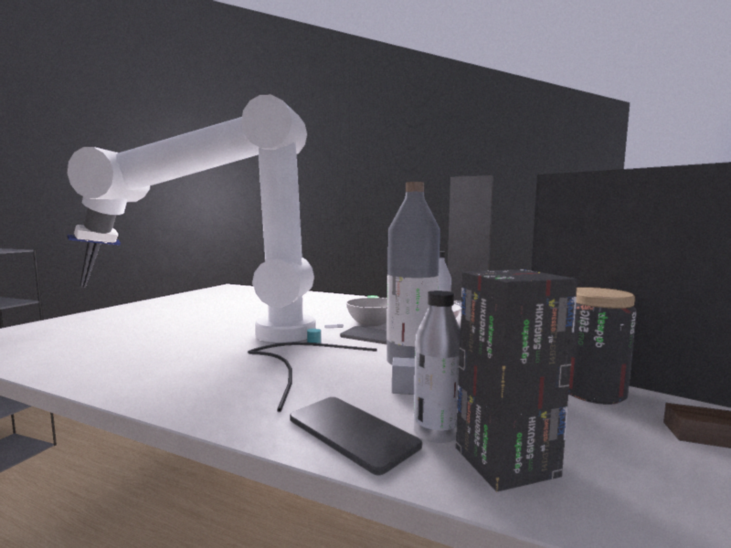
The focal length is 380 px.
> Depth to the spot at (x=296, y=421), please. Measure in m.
Approximately 0.461 m
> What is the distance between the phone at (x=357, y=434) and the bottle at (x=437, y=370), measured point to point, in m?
Approximately 0.115 m
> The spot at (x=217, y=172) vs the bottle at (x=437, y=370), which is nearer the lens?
The bottle at (x=437, y=370)
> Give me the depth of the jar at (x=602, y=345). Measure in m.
Approximately 0.510 m
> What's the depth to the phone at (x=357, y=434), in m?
Approximately 0.431 m
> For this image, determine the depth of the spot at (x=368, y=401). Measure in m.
Approximately 0.529 m
